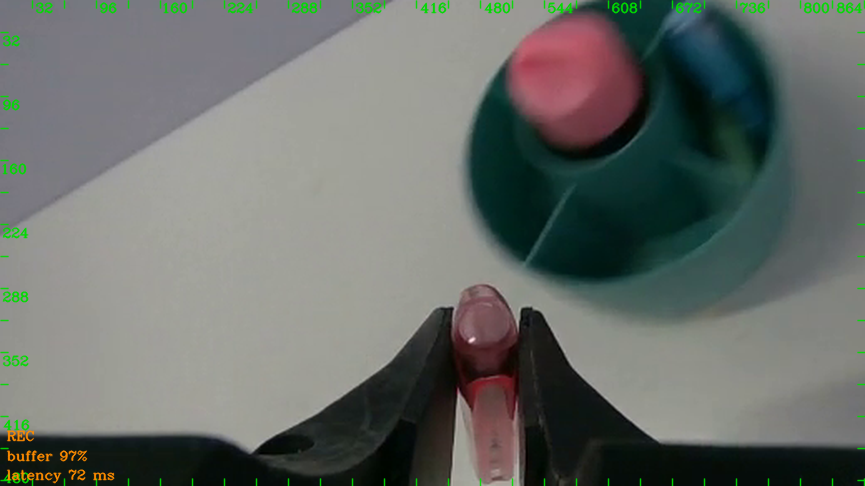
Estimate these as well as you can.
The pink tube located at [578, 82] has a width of 4.8cm.
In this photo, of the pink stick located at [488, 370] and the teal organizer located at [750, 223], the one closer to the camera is the pink stick.
